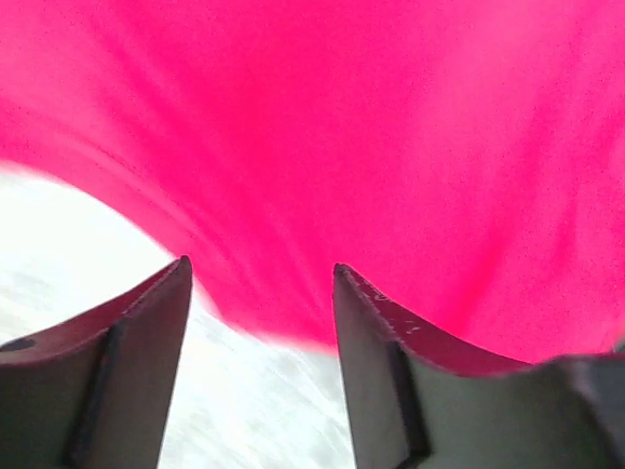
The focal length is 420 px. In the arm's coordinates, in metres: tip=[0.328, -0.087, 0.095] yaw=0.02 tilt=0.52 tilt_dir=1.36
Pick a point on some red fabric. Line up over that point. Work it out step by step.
Red fabric: pixel (407, 120)
Going straight down, the gripper lands at: (247, 191)
Offset right in the image: about 0.088 m
Offset up in the image: about 0.038 m
Image right, in the arm's axes = (cos(yaw), sin(yaw)) = (cos(0.02), sin(0.02)) = (1.000, 0.020)
Image up, in the arm's axes = (-sin(yaw), cos(yaw)) = (-0.020, 1.000)
Move = offset right * image right + offset up * image up = 0.088 * (1.000, 0.020) + 0.038 * (-0.020, 1.000) = (0.087, 0.040) m
Target = tip + move = (0.328, -0.087) + (0.087, 0.040) = (0.415, -0.047) m
Distance to move = sqrt(0.087^2 + 0.040^2) = 0.096 m
Lined up to begin with (within 0.02 m)? 0.096 >= 0.02, so no
